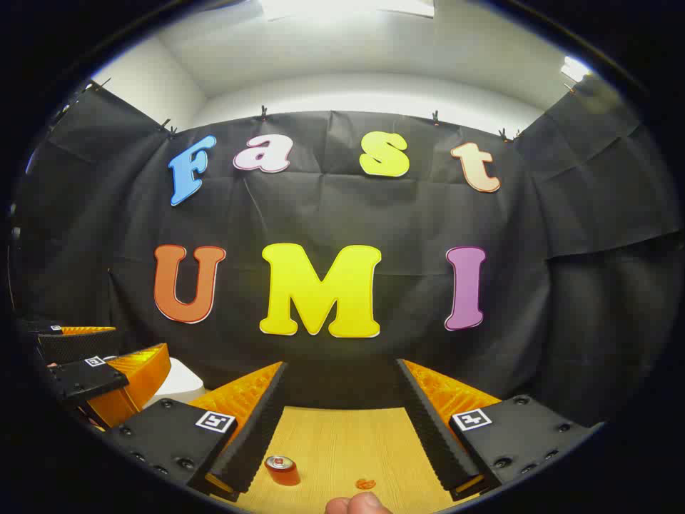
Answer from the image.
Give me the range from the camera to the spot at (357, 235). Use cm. 70cm
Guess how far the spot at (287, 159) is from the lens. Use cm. 78cm
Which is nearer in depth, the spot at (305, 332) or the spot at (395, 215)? The spot at (305, 332)
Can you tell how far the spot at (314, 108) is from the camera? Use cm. 87cm
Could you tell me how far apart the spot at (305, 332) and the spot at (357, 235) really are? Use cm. 37cm
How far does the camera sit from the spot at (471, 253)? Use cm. 68cm
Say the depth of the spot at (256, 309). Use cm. 64cm
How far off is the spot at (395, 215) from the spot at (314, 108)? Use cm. 75cm
